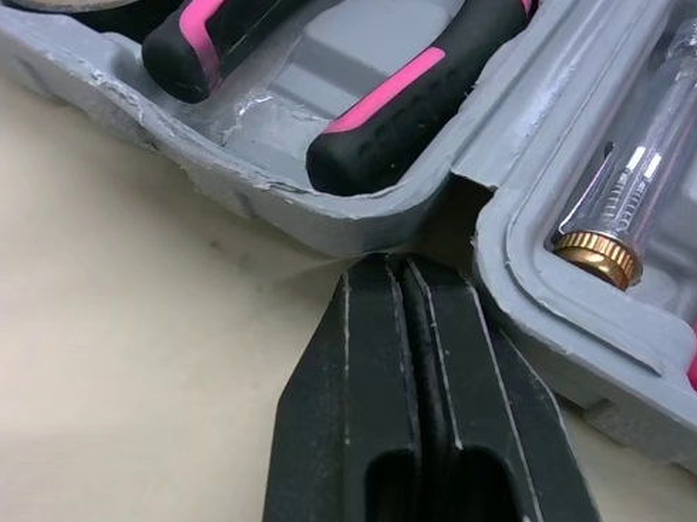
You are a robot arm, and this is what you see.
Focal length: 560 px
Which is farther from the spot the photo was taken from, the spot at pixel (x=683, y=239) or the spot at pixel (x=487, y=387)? The spot at pixel (x=683, y=239).
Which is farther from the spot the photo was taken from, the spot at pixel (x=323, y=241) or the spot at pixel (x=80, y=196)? The spot at pixel (x=80, y=196).
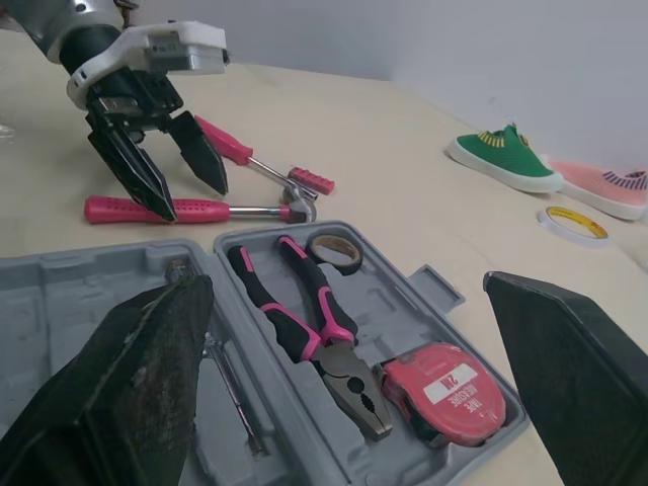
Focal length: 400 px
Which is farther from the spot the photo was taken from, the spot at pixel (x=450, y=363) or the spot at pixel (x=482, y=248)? The spot at pixel (x=482, y=248).
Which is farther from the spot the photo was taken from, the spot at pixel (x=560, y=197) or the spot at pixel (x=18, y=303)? The spot at pixel (x=560, y=197).
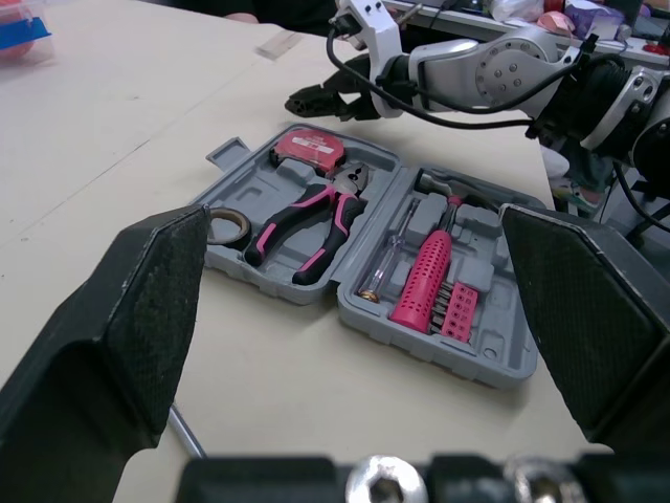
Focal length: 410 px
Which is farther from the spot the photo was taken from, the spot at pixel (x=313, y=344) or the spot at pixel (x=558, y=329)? The spot at pixel (x=313, y=344).
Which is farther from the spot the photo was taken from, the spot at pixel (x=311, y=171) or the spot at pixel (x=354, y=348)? The spot at pixel (x=311, y=171).
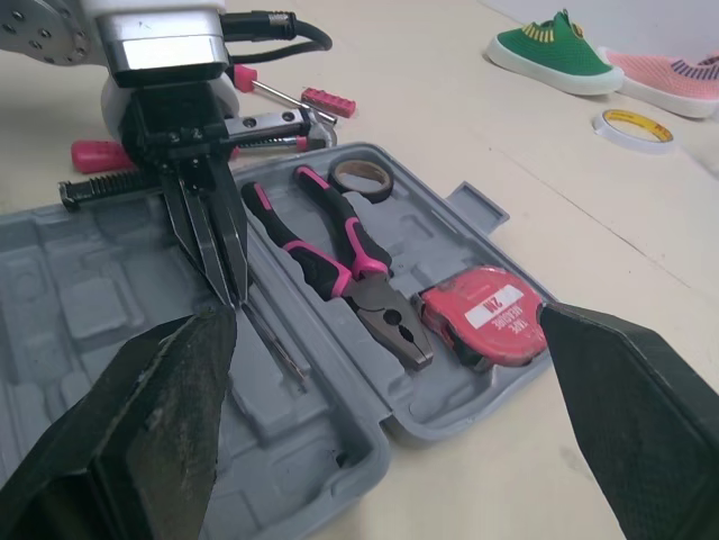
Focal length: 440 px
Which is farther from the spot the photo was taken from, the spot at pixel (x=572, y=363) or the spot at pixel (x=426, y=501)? The spot at pixel (x=426, y=501).
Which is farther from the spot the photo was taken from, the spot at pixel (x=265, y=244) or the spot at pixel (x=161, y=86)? The spot at pixel (x=265, y=244).
